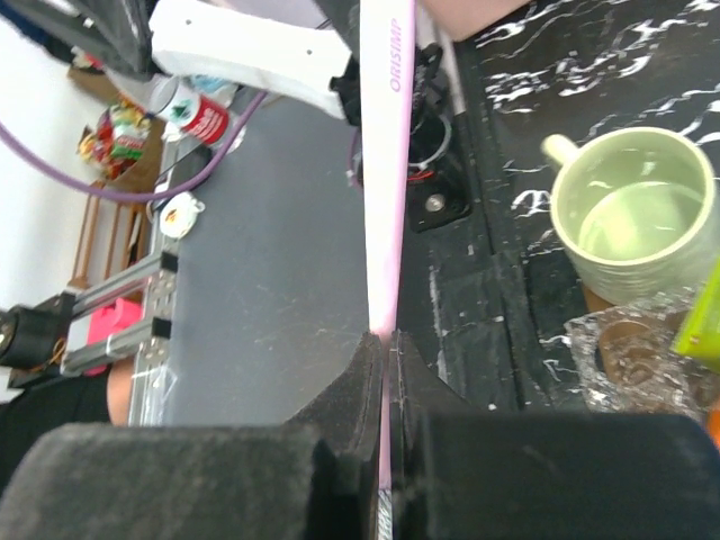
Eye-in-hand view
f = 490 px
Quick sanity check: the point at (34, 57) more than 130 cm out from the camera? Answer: yes
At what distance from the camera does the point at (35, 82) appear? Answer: ~238.2 cm
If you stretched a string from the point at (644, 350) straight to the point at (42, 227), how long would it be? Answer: ~245.0 cm
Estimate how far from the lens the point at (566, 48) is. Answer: ~47.3 cm
